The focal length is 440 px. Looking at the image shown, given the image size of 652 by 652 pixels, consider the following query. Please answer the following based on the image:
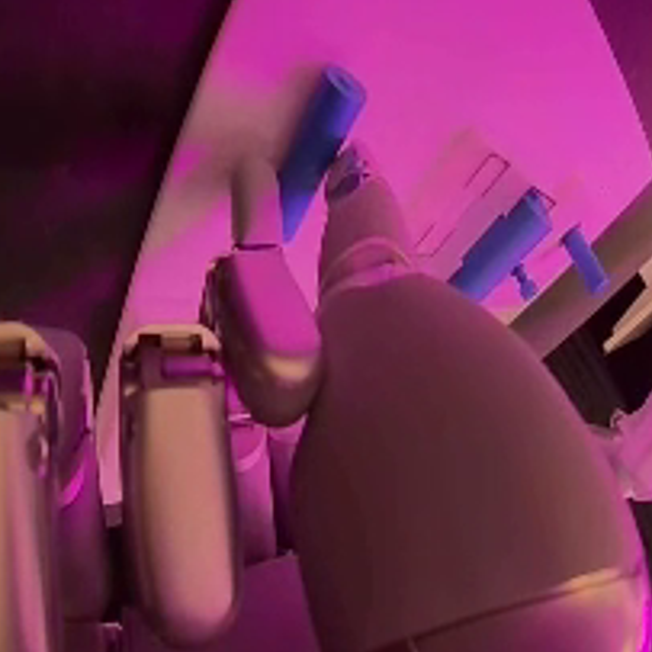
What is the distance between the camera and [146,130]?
0.372ft

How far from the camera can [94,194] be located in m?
0.120

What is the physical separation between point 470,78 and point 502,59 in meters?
0.016

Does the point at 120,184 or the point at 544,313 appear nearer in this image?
the point at 120,184

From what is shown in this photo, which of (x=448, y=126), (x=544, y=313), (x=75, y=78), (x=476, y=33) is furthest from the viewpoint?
(x=544, y=313)

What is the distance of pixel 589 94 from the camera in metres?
0.189

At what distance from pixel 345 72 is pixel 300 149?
24 millimetres

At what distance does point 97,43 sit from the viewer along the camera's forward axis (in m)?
0.089

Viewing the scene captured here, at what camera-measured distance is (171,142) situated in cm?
12.1

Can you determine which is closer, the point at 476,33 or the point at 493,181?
the point at 476,33

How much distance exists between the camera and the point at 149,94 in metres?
0.106

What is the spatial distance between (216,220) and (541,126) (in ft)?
0.528

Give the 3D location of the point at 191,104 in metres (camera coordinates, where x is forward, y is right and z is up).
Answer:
(0.113, -0.039, 0.050)

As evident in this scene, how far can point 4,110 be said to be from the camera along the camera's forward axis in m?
0.088

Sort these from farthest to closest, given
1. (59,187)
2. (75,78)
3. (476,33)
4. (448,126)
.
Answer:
(448,126) → (476,33) → (59,187) → (75,78)

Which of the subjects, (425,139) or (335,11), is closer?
(335,11)

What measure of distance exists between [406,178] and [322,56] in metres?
0.069

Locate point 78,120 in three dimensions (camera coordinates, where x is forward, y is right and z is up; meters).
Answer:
(0.101, -0.068, 0.044)

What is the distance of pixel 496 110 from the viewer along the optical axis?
0.169 m

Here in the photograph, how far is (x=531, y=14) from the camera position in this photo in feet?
0.447

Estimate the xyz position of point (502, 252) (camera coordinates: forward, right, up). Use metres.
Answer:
(0.205, 0.089, 0.029)

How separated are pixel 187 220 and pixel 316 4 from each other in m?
0.071

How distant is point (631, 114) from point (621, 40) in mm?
71
